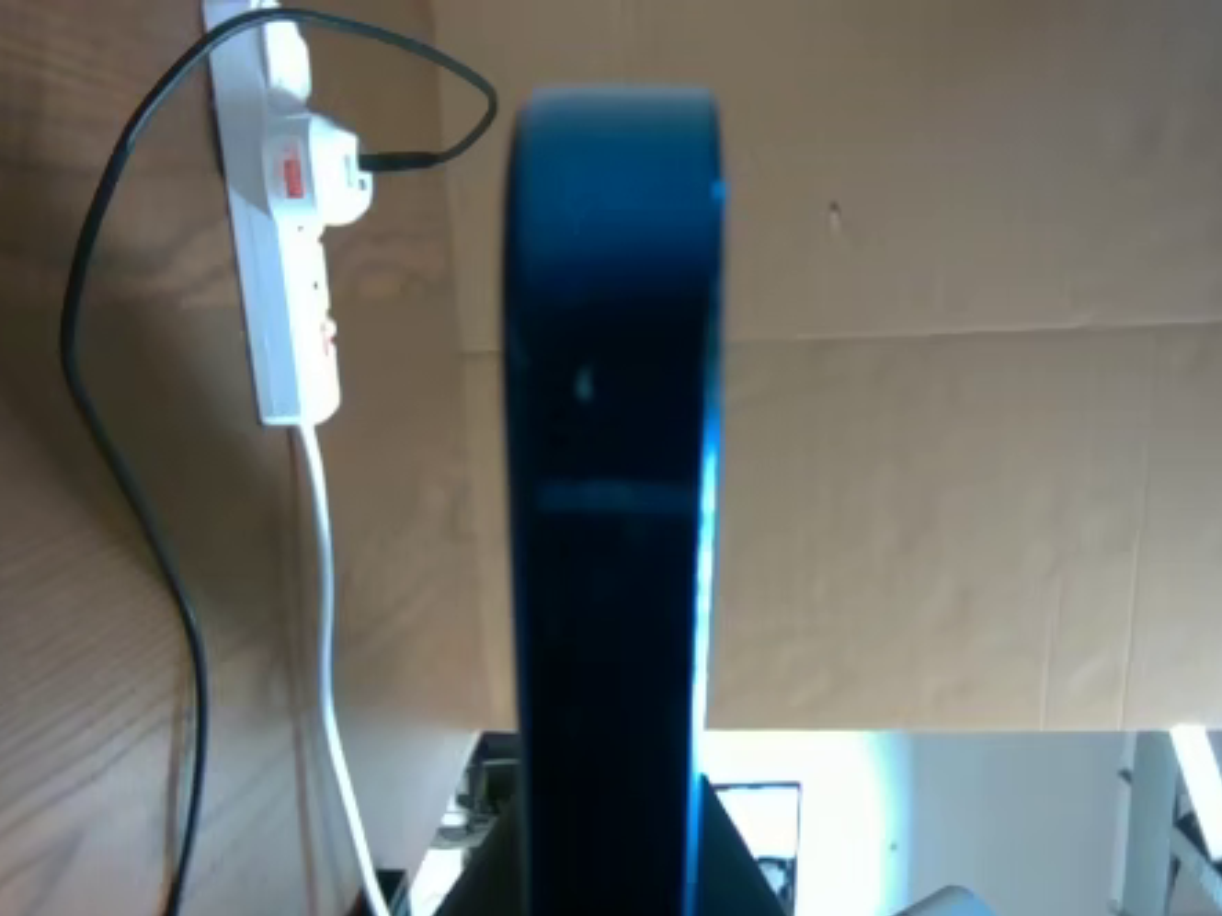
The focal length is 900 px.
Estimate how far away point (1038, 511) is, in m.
0.861
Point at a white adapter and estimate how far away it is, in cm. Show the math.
Pixel: (299, 180)
Opposite edges: (234, 232), (363, 214)
Apparent size = sqrt((363 - 234)**2 + (232 - 214)**2) = 130 px
Real size ~ 6.2 cm
Depth = focal length * real size / apparent size = 900 * 6.2 / 130 = 42.9 cm
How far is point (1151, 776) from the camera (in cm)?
340.2
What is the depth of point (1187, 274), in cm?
80.0
